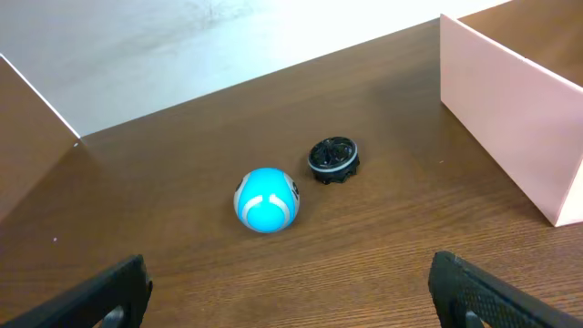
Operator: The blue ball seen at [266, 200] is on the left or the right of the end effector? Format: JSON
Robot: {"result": "left"}
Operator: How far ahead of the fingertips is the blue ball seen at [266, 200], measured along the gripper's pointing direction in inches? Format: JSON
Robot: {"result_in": 5.5}
